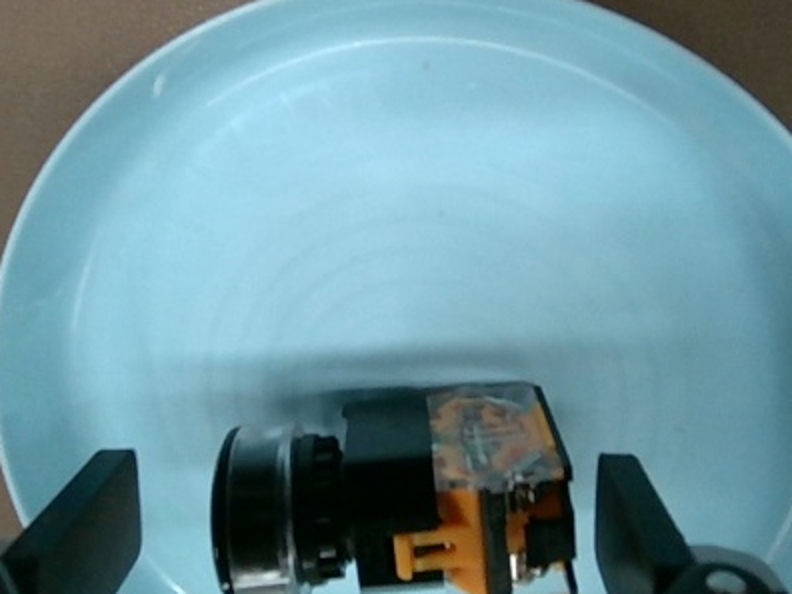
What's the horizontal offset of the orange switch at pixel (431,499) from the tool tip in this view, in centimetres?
Maybe 1.3 cm right.
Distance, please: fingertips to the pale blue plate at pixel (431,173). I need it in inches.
The pale blue plate at pixel (431,173) is 2.8 in away.
